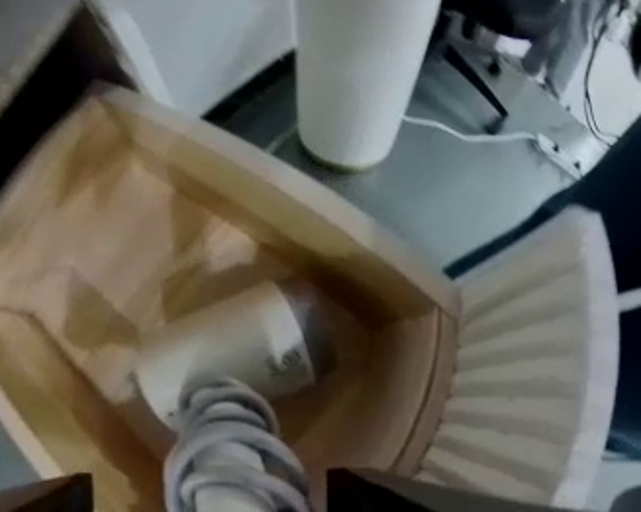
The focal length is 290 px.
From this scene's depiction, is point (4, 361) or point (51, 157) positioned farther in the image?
point (51, 157)

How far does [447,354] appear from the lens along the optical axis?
0.145m

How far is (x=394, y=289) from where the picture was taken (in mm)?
169

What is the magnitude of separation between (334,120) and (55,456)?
2.688ft

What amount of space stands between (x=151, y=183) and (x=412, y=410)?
273 mm

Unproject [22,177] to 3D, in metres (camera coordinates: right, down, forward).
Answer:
(-0.201, -0.074, 0.146)

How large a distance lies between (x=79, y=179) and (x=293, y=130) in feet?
2.698

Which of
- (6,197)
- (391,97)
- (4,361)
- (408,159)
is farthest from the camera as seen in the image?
(408,159)

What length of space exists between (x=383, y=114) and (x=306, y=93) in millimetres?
186

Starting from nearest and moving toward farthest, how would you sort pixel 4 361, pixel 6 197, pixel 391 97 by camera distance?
pixel 4 361 → pixel 6 197 → pixel 391 97

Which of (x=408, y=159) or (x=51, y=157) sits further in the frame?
(x=408, y=159)

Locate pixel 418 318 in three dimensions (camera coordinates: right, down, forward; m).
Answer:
(0.057, 0.033, 0.173)

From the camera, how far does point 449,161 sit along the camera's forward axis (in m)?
0.924

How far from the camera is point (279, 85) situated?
101.8cm

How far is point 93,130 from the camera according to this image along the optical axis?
0.185m

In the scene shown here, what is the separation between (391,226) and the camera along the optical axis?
827 mm

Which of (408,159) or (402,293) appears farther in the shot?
(408,159)

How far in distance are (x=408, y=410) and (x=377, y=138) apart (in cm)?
77.8

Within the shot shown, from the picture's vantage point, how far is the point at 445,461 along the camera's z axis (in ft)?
0.370

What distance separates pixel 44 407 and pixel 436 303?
9.49 inches

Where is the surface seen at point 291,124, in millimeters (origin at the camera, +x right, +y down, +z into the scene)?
(-74, -416, 952)

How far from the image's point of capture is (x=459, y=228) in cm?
84.7

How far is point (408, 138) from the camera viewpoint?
3.073ft
